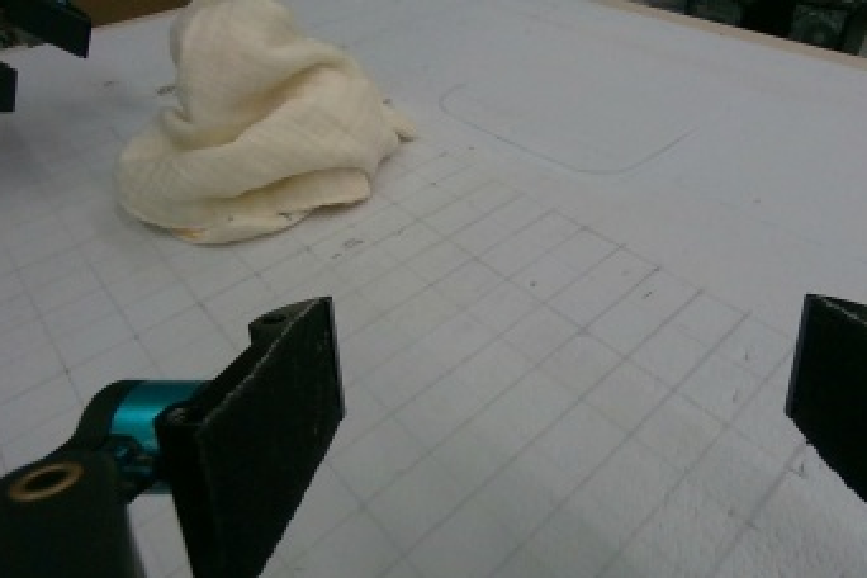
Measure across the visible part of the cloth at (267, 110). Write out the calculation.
Actual size ≈ 10.7 cm
Opposite edges: (174, 232), (320, 43)
Apparent size = sqrt((320 - 174)^2 + (232 - 43)^2) = 239 px
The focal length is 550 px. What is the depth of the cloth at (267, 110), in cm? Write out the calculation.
Distance from the camera = focal length * actual size / apparent size = 550 * 10.7 / 239 = 24.6 cm
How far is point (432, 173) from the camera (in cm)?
28.2
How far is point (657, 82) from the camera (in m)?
0.357
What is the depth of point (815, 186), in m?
0.264
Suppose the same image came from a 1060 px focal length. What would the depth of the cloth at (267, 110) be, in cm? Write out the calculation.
Distance from the camera = focal length * actual size / apparent size = 1060 * 10.7 / 239 = 47.5 cm
